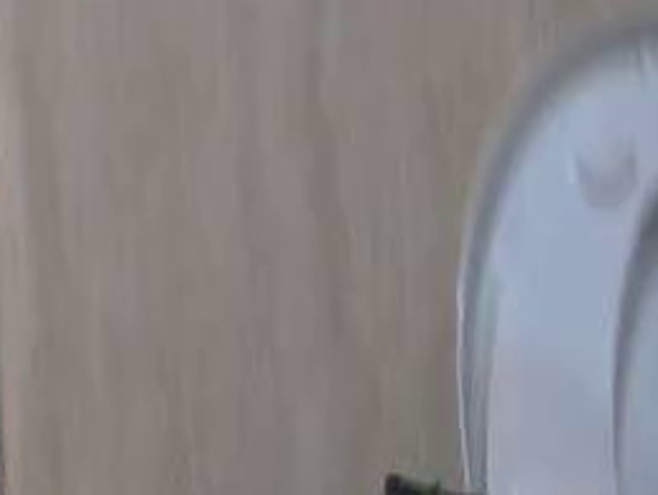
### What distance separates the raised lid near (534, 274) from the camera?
approximately 23.8 inches

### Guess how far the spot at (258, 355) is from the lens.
approximately 33.2 inches

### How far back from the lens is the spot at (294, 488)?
approximately 32.6 inches

